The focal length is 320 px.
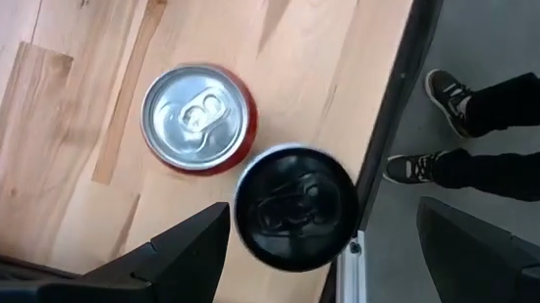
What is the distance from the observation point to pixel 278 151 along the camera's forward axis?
13.7 centimetres

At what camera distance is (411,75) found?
29.6 cm

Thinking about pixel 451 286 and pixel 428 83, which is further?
pixel 428 83

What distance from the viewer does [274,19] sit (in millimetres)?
291

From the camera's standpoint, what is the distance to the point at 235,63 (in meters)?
0.289

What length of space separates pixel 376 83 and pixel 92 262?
0.993ft

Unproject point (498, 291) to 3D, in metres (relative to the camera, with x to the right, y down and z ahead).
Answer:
(0.050, 0.031, 0.065)

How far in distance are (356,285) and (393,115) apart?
0.159 meters

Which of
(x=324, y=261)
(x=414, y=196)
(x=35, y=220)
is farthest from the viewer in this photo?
(x=414, y=196)

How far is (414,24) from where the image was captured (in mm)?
296

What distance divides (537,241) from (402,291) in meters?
0.562

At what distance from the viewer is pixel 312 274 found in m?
0.295

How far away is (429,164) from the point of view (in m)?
1.048

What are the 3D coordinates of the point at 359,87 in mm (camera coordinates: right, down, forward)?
(85, -60, 296)

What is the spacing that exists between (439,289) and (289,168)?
7.2cm

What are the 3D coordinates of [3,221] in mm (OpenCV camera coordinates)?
(-225, 59, 279)

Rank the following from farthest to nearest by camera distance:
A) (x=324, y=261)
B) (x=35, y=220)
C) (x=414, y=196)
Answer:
(x=414, y=196) > (x=35, y=220) > (x=324, y=261)

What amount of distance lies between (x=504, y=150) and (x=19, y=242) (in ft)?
4.483

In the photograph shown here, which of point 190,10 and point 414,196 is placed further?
point 414,196

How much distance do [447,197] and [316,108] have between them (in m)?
1.028

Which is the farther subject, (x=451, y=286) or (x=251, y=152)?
(x=251, y=152)

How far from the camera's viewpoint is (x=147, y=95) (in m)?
0.170

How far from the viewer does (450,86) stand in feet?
3.671
